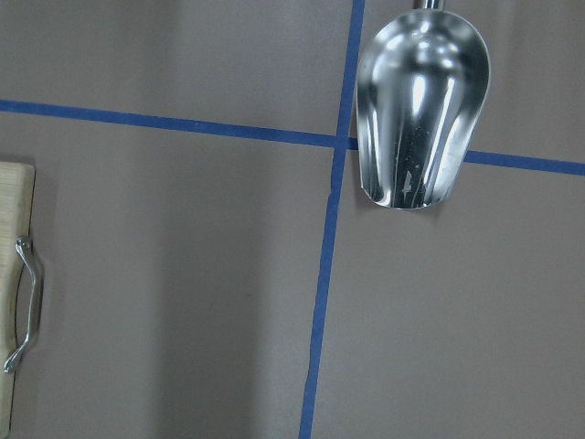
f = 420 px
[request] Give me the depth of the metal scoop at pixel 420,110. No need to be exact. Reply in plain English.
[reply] 317 millimeters from the camera.
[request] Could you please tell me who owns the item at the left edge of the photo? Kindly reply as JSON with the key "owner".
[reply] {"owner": "cannot tell from the photo"}
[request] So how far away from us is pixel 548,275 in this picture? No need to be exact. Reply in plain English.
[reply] Roughly 351 millimeters from the viewpoint.
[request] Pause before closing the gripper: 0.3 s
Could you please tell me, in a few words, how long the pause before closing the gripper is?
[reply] 0.3 s
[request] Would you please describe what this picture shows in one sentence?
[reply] A shiny metal scoop lies on a grey surface crossed by blue lines, with part of a beige object with a curved metal piece at the left edge.
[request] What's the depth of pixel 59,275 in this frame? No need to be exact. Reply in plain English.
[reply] Approximately 370 millimeters.
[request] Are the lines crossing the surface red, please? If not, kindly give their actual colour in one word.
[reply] Blue
